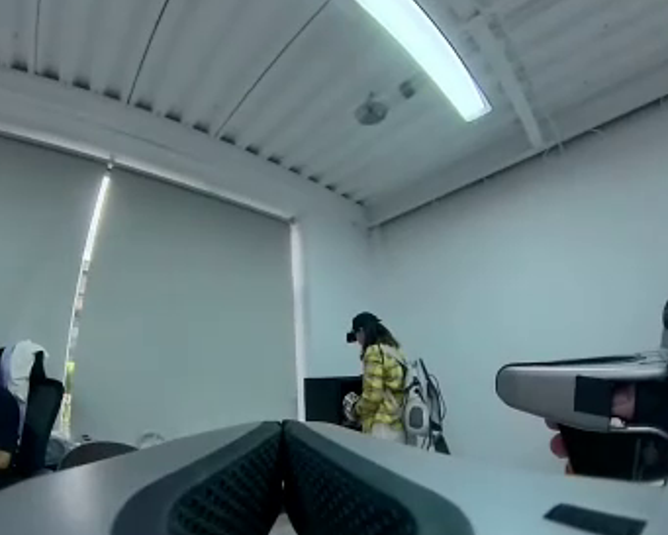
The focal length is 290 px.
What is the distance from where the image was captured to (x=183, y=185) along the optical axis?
2.384 metres

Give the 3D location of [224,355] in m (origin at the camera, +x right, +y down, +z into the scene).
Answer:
(-0.921, 0.758, 2.336)

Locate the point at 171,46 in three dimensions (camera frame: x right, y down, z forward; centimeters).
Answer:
(-102.2, -151.5, 153.7)

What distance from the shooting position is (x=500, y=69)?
178.6cm

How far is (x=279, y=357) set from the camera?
2.709 metres

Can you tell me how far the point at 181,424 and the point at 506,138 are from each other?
3711mm

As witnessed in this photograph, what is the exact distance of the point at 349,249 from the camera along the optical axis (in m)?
3.527

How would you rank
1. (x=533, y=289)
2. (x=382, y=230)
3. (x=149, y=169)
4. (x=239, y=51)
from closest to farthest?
1. (x=239, y=51)
2. (x=149, y=169)
3. (x=533, y=289)
4. (x=382, y=230)

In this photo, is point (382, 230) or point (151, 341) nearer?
point (151, 341)

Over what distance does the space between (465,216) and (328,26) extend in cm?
239.6

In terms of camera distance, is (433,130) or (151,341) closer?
(151,341)

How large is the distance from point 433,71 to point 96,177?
251.9cm

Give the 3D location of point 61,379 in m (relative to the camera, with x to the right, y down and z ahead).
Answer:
(-1.804, 0.757, 1.404)

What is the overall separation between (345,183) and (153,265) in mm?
2064

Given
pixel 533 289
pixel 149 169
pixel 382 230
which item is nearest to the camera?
pixel 149 169

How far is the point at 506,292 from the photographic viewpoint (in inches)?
109.80

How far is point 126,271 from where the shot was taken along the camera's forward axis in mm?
1914

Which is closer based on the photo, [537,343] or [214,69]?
[214,69]

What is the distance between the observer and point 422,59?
1473 millimetres

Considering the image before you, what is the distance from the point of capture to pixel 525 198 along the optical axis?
2.801 m

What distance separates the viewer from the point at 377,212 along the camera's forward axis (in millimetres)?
3677

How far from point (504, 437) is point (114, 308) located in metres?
3.474

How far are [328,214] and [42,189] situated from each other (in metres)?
2.718
